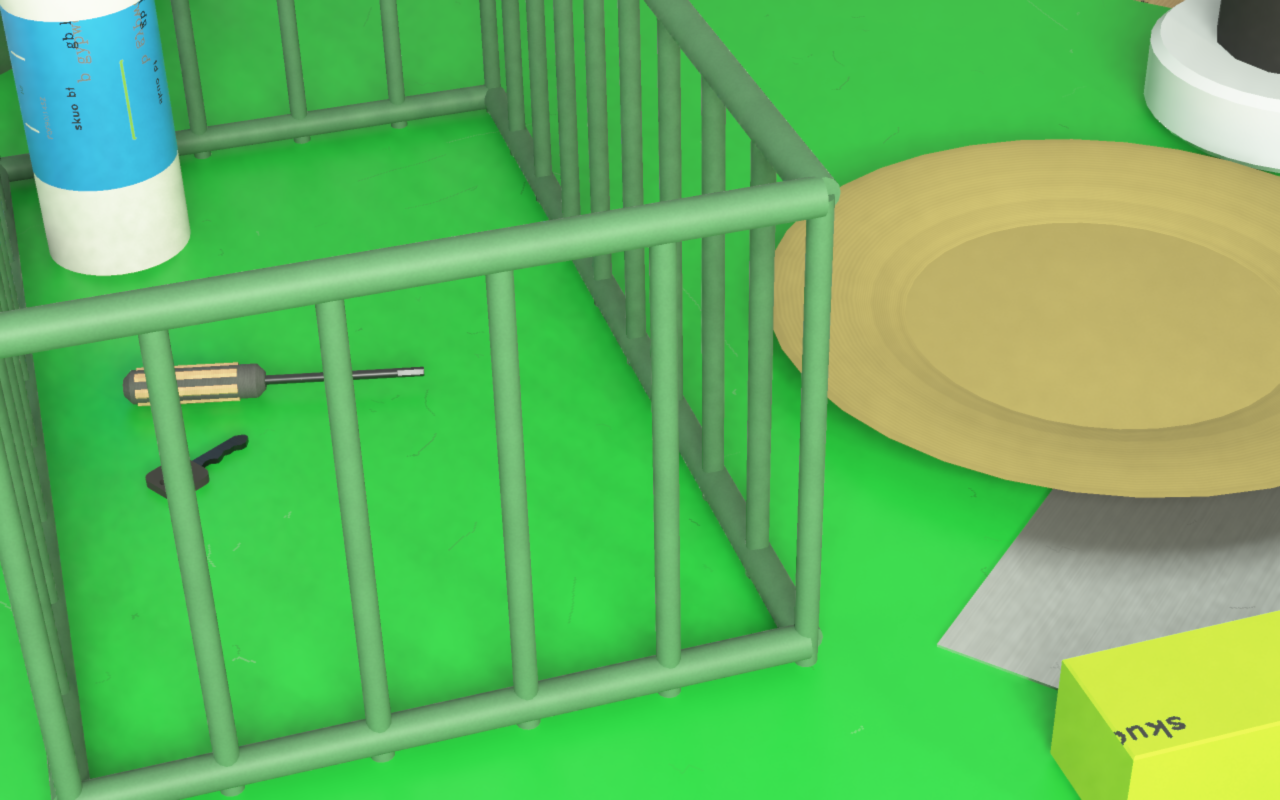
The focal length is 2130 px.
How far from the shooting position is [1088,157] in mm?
933

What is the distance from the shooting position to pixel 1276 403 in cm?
78.6

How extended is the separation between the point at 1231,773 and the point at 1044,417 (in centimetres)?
20.7

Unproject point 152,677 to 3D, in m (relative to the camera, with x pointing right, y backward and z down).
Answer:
(-0.157, -0.683, 0.089)

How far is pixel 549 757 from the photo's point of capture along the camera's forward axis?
2.132ft

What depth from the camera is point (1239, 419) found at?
779mm

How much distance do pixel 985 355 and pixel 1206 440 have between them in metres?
0.096

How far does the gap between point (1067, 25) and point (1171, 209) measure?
20.8cm

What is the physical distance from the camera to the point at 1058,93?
1017mm

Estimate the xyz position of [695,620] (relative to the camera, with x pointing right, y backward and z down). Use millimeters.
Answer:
(18, -702, 73)

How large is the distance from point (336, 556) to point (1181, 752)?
0.295 metres

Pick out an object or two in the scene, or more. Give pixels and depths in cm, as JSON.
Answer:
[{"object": "plate", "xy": [1059, 314], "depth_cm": 84.4}]

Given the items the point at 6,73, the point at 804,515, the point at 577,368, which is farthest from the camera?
the point at 6,73

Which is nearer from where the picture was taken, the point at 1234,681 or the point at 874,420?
the point at 1234,681

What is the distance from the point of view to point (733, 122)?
998mm

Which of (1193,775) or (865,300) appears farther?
(865,300)

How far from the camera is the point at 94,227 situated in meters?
0.880

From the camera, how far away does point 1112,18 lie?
1087 millimetres
